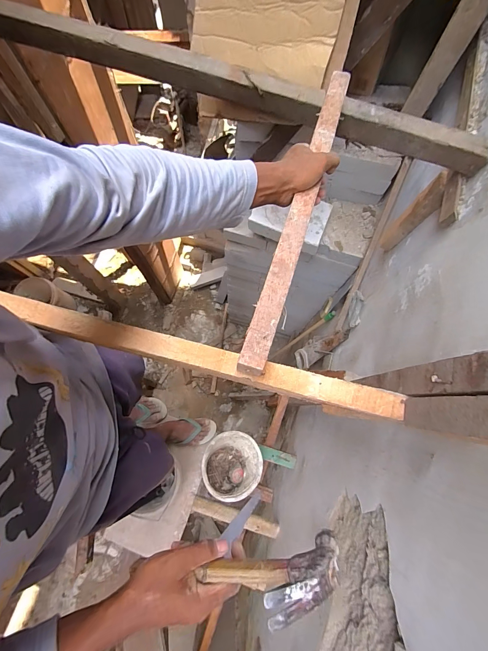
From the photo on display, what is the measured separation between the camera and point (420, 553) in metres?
0.454

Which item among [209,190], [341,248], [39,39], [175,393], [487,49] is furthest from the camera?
[175,393]

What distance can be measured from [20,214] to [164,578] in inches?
15.19

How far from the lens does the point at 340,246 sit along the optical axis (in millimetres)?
1212

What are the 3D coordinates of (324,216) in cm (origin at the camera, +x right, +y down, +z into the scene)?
(31.0, -42.0, 114.5)

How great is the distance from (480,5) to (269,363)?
93.4 cm

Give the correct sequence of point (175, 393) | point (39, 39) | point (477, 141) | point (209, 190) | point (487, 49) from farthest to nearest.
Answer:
point (175, 393), point (487, 49), point (39, 39), point (477, 141), point (209, 190)

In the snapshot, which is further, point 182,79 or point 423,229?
point 423,229

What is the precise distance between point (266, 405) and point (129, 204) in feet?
7.531

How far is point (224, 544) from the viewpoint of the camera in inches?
14.30

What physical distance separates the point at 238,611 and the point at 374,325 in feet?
5.443

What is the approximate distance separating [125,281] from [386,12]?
247.8cm

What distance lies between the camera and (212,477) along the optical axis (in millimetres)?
1214

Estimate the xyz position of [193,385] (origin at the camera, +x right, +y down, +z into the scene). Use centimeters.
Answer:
(-42.2, 49.9, 247.7)

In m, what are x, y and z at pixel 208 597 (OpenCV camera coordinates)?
(-0.039, 0.301, 0.328)

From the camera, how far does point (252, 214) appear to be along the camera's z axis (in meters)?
1.168

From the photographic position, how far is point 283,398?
1457 millimetres

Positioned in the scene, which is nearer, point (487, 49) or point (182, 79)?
point (182, 79)

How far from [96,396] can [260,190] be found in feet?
1.339

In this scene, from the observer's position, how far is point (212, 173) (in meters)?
0.358

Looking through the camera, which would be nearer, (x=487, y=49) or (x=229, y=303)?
(x=487, y=49)

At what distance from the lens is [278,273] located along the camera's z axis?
0.414 metres

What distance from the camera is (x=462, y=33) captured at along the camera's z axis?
708 millimetres
